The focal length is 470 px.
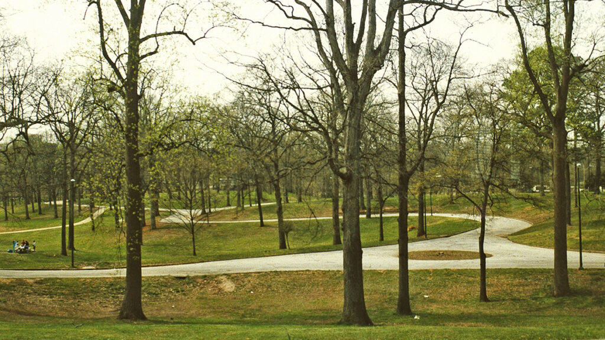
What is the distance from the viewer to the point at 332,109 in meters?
14.4

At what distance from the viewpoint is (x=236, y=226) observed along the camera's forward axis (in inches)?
1716

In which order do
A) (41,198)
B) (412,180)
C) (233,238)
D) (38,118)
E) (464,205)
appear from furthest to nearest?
1. (41,198)
2. (464,205)
3. (233,238)
4. (412,180)
5. (38,118)

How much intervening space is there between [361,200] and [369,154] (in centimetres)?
4269

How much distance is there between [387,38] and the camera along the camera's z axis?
11.4 meters

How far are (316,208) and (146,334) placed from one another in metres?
43.7

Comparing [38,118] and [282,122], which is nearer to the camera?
[282,122]

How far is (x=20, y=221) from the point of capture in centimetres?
1608

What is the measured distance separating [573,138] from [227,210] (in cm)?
3717

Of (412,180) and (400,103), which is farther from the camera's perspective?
(412,180)

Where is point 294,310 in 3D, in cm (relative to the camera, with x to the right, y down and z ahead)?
(-28, 486, 1611)

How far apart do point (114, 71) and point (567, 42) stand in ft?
47.4

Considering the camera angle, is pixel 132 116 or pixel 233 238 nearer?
pixel 132 116

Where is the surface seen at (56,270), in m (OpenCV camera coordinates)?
(-11.27, 4.59, 21.30)

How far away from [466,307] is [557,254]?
11.7 ft

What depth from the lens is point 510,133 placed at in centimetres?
1941

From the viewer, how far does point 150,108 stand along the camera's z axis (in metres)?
31.7

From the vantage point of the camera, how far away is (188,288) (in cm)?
1889

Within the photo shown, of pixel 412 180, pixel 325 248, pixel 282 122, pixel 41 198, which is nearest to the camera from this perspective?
pixel 282 122

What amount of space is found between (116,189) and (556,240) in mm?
14228

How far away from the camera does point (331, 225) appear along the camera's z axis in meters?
42.8

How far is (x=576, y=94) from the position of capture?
25250mm

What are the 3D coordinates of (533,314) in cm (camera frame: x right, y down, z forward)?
(728, 456, 1468)
